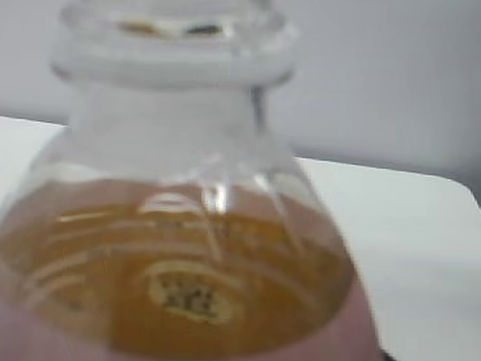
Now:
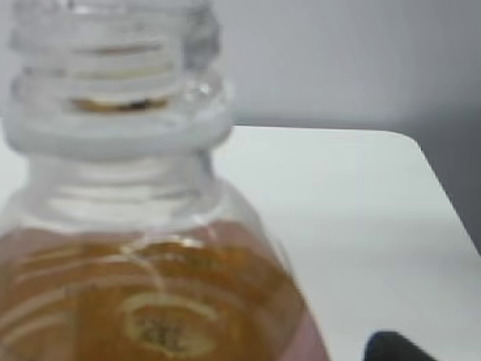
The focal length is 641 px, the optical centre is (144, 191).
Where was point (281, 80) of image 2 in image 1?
[335, 113]
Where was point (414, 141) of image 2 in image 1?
[468, 189]
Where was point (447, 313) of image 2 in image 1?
out of view
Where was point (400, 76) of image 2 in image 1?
[460, 121]
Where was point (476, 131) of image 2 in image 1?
out of view
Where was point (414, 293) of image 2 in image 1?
[460, 344]
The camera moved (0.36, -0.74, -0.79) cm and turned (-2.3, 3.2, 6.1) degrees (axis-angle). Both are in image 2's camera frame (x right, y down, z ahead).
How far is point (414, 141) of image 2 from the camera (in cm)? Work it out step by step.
In image 1: (468, 189)
Lens distortion: small
Without the rotation = (468, 189) rotated by (2.3, -3.2, -6.1) degrees = (422, 132)
Shift in y = 132 - 141 = -9 px, too small to triangulate
Depth by eye ~ 58.4 cm
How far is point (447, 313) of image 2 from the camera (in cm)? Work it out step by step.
In image 1: out of view, so can't triangulate
Depth by eye ~ 35.8 cm
